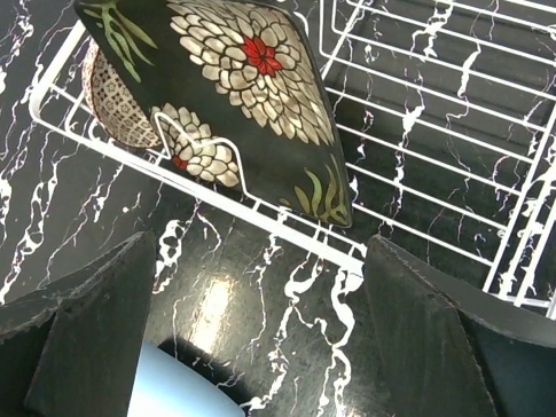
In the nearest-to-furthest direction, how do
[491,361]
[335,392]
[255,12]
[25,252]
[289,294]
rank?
[491,361] → [255,12] → [335,392] → [289,294] → [25,252]

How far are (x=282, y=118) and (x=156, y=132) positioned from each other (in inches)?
5.55

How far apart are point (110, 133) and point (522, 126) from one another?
35.2 cm

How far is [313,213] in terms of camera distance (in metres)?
0.368

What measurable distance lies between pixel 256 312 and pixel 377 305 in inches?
10.80

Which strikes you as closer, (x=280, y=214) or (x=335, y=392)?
(x=335, y=392)

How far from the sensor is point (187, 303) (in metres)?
0.412

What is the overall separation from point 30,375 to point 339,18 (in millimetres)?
449

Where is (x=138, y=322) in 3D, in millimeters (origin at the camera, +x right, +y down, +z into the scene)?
(-41, 33, 130)

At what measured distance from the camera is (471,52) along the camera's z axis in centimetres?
41.2

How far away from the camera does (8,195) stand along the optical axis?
48.3cm

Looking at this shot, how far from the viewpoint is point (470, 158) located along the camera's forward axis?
15.37 inches

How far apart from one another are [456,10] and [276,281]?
1.008ft

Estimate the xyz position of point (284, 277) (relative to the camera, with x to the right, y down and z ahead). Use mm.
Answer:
(6, 61, 399)

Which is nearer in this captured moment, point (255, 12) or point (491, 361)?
point (491, 361)

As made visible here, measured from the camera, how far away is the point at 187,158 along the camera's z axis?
0.419 m

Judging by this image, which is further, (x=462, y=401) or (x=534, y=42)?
(x=534, y=42)

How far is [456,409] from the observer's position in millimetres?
81

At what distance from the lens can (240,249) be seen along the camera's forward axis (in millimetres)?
414

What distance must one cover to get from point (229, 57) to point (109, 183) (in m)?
0.237

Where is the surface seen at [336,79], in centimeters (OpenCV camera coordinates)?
(5.7, -12.6, 43.4)

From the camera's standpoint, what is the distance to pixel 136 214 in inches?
17.47

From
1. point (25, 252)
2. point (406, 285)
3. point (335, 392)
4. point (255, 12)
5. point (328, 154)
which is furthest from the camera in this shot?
point (25, 252)
